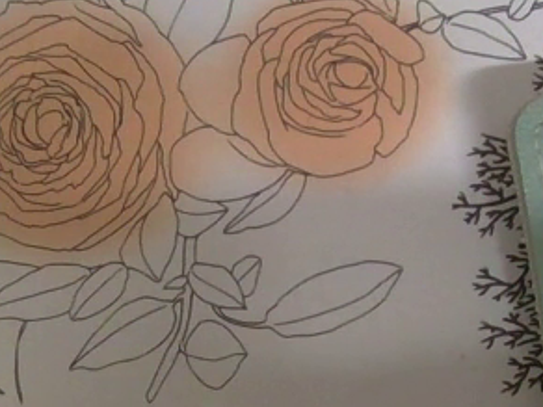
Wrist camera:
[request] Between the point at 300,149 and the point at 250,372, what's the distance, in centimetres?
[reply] About 3.3 cm apart.
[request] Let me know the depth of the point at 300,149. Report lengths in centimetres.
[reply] It's about 10.5 cm away.
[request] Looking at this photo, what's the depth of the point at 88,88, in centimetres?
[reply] Maybe 11.2 cm.
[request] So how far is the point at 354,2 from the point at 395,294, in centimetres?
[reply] That's roughly 4.2 cm.
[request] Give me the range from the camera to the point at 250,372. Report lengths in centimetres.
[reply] Roughly 10.4 cm.
